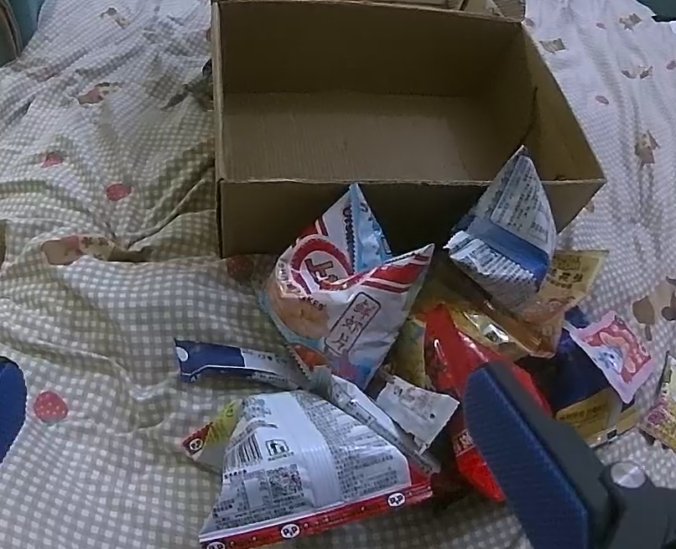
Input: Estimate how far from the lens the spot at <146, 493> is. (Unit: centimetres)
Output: 25.0
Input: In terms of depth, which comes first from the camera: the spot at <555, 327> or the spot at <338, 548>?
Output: spot at <338, 548>
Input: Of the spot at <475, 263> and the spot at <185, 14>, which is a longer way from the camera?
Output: spot at <185, 14>
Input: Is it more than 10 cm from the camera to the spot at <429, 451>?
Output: Yes.
